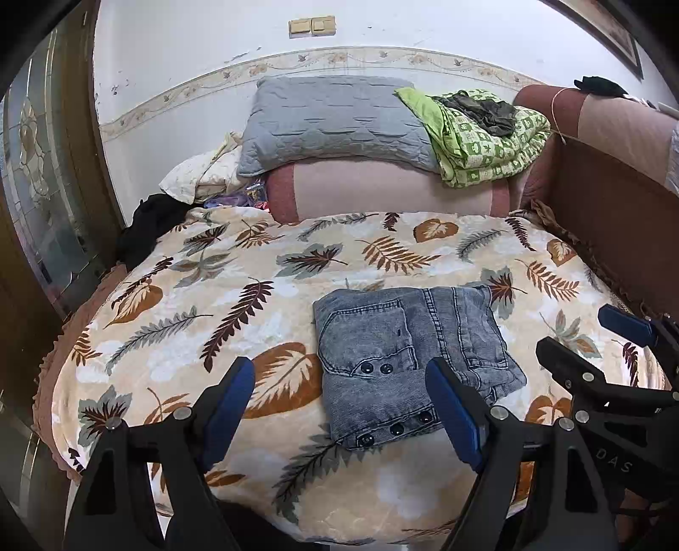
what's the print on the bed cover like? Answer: it has scattered leaves in brown, orange and grey-green on a cream background.
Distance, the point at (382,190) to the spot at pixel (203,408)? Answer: Just about 74.3 centimetres.
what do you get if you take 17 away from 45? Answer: you get 28.
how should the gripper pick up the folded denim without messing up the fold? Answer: pinch all the layers together, lift slowly
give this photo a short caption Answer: robot grippers over a neatly folded garment
